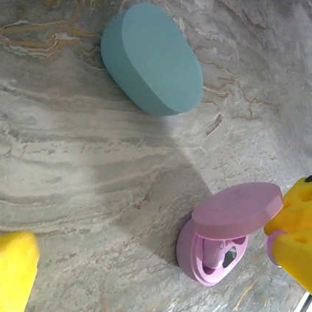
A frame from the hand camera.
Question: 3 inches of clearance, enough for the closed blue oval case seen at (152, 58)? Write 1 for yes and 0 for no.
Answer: 1

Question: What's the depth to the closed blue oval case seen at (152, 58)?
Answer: It's about 13.4 centimeters away.

